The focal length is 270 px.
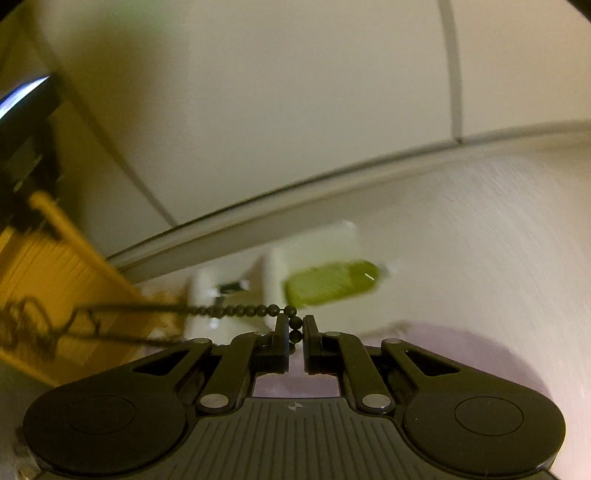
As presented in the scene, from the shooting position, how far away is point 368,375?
0.215ft

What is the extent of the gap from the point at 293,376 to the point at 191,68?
0.493 meters

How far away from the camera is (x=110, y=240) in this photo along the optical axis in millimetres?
587

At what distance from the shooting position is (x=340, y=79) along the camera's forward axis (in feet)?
1.257

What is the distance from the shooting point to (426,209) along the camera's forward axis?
1.566 ft

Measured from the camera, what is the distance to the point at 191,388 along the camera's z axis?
64 mm

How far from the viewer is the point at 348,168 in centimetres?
51.9

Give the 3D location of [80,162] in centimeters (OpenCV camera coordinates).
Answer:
(-44.3, -18.3, 41.1)

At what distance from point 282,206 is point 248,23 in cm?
35.2

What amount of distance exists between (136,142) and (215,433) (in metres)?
0.521

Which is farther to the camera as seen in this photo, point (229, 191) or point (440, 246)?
point (229, 191)

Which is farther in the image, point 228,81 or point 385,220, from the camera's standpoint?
point 385,220

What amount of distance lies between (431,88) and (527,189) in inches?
11.58

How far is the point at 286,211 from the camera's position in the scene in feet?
1.917

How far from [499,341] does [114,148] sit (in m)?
0.726

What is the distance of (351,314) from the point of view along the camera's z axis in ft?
1.334

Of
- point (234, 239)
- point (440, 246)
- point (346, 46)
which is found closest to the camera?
point (346, 46)

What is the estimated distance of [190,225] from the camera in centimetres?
58.6

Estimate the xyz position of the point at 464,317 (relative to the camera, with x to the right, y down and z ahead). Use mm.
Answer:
(248, 97, 342)

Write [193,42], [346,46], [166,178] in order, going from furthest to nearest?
[166,178] > [346,46] > [193,42]

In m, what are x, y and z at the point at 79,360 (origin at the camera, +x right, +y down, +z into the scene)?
(-0.367, 0.184, 0.329)

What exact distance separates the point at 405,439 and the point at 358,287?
0.348m

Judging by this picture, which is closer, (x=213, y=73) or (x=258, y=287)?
(x=213, y=73)
